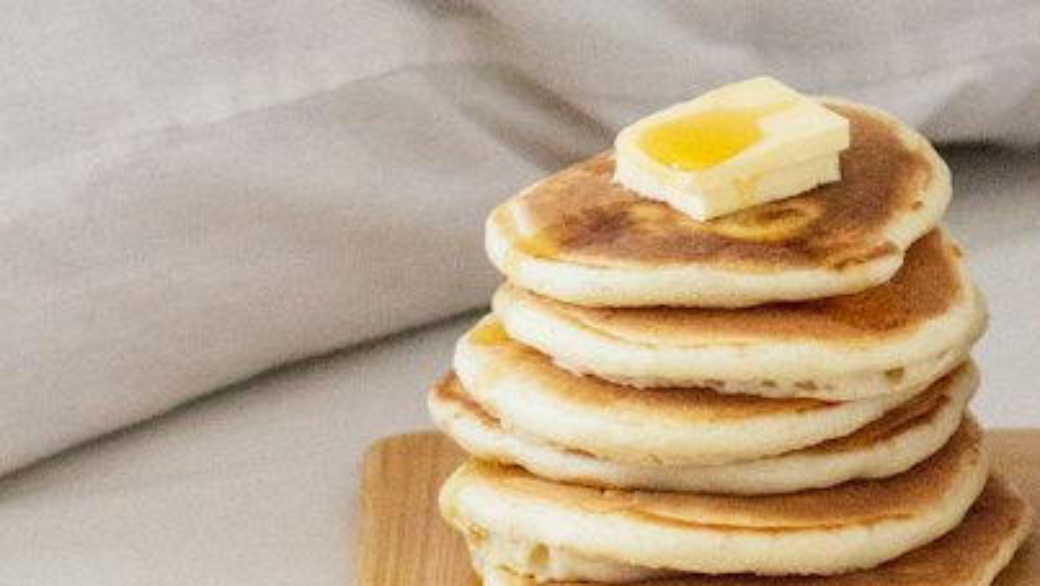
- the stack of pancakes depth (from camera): 1.41 m.
